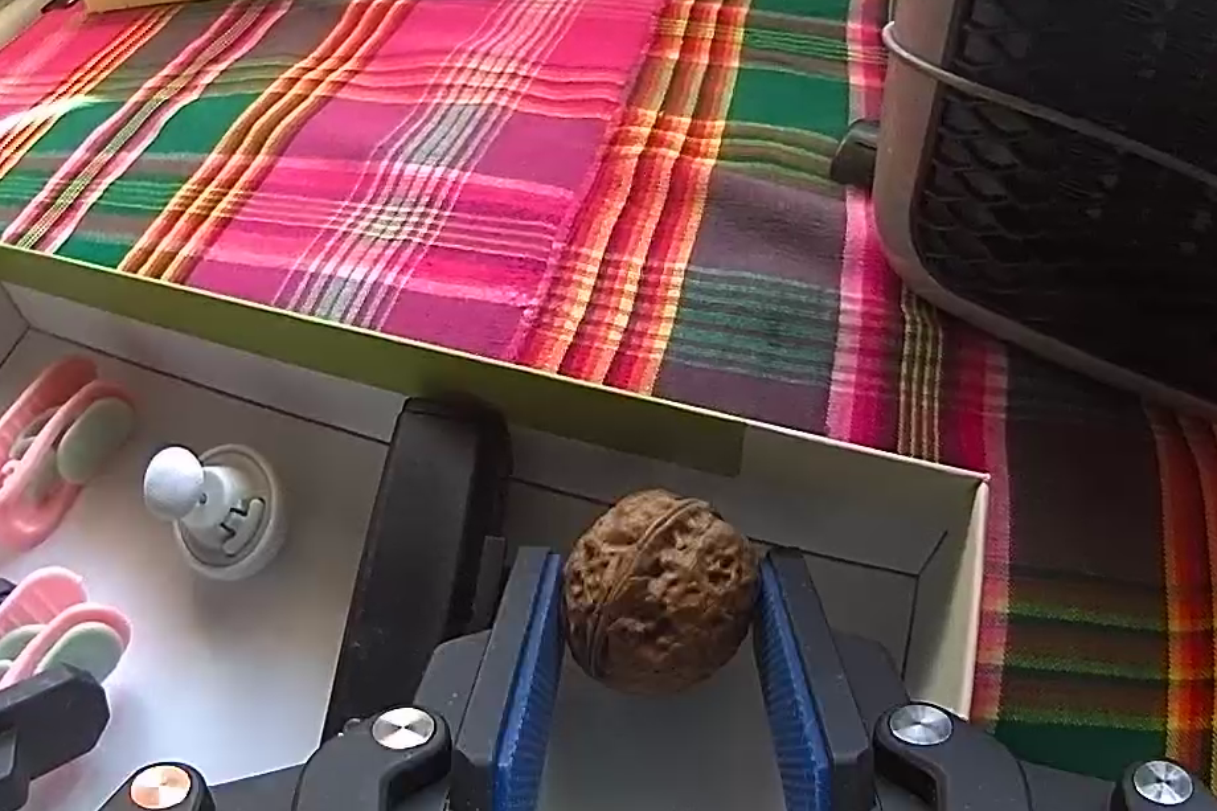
From the camera's view, which side of the walnut at [659, 581] faces away from the grey heater at [1188, 39], right or left, so a sideways reach there won't hit the grey heater at [1188, 39]?
=> left
To wedge a folded napkin into the gap between the walnut at [659, 581] and the grey heater at [1188, 39], which side of the walnut at [659, 581] should it go against, from the camera's view: left or right?
=> right
